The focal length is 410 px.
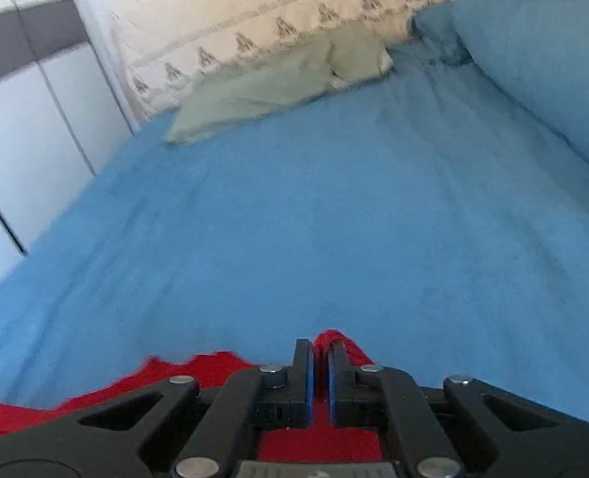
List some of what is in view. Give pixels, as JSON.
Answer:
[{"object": "bed", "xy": [366, 222]}, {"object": "red garment", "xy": [9, 409]}]

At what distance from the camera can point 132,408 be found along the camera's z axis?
0.256 ft

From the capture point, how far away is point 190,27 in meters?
1.331

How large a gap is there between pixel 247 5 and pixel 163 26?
1.134ft

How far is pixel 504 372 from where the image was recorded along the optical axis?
0.303 m

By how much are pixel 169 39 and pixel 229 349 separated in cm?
132.9

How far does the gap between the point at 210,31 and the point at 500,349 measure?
4.598 ft

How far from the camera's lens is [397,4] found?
1.157m

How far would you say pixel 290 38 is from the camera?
4.199 feet

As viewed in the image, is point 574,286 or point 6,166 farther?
point 6,166

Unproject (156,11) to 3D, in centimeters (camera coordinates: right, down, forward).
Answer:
(-53.9, -87.7, 133.3)

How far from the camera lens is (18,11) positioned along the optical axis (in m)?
1.091

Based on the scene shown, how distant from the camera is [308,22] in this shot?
1.241m

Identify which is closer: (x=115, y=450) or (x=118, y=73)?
(x=115, y=450)

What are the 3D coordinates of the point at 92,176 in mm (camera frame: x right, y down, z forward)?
(-786, -251, 1442)

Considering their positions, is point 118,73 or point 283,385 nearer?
point 283,385

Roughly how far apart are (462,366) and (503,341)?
4.6 cm

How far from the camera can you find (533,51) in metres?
0.496
